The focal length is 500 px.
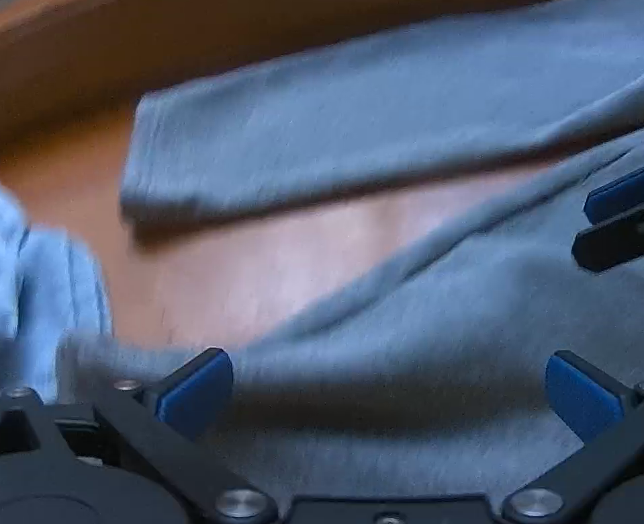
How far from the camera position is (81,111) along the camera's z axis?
383mm

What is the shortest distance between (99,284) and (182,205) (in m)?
0.064

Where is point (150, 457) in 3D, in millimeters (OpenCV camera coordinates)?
(-29, 32, 76)

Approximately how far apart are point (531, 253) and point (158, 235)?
19.8 centimetres

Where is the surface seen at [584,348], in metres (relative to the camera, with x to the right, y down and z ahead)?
(0.114, 0.039, 0.196)

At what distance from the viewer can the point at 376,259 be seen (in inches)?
9.55

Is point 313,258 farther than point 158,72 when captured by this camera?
No

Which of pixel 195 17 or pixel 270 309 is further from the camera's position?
pixel 195 17

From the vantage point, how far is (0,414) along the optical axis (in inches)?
3.31

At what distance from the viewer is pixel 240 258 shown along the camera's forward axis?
254 mm

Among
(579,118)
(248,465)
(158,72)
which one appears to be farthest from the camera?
(158,72)

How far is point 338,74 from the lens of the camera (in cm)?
33.8

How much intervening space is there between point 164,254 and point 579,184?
23.6cm

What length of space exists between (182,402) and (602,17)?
46.6cm

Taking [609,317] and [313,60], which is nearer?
[609,317]

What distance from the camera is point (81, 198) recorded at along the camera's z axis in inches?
11.93

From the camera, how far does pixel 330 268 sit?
0.796 ft

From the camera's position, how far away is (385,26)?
417 mm

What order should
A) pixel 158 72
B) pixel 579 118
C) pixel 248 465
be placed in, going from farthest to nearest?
1. pixel 158 72
2. pixel 579 118
3. pixel 248 465

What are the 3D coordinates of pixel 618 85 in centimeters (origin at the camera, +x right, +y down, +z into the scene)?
(22.2, -13.2, 31.2)

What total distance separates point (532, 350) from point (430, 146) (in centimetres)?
13.9

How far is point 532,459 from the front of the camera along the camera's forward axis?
17.4cm

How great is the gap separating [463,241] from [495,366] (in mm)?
74
